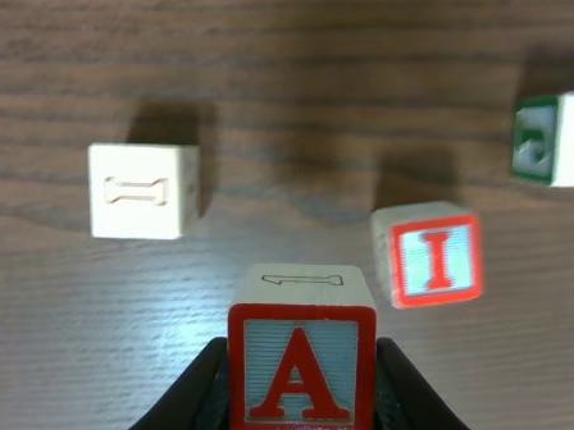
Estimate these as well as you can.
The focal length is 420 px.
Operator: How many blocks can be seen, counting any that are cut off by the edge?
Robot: There are four blocks in view.
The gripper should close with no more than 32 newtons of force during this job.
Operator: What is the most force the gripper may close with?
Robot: The gripper may close with at most 32 newtons.
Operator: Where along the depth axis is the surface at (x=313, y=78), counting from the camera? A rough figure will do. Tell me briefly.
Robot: Depth: 0.16 m.
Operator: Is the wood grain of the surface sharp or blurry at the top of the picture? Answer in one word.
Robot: Blurry
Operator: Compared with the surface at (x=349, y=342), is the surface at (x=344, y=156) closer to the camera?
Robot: No.
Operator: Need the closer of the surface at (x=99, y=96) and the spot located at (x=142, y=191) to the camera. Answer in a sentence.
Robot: The spot located at (x=142, y=191) is nearer.
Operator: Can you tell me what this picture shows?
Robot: A dark gripper is at a block with a red letter on it, above a brown wood-grain surface where other toy blocks are scattered.
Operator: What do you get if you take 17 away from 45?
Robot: It's 28.
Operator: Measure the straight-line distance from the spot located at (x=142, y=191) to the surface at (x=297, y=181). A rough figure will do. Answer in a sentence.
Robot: My estimate is 0.06 m.
